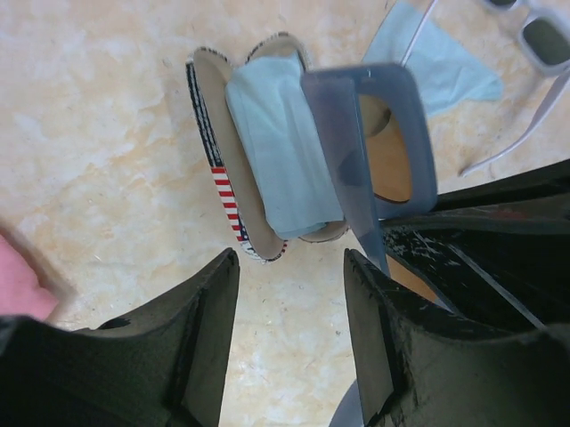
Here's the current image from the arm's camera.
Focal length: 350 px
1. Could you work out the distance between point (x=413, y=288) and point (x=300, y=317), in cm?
16.1
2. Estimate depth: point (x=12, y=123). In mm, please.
252
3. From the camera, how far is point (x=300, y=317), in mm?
290
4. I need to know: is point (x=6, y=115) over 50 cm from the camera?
no
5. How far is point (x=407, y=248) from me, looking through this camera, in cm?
13.7
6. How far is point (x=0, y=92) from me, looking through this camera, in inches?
9.9
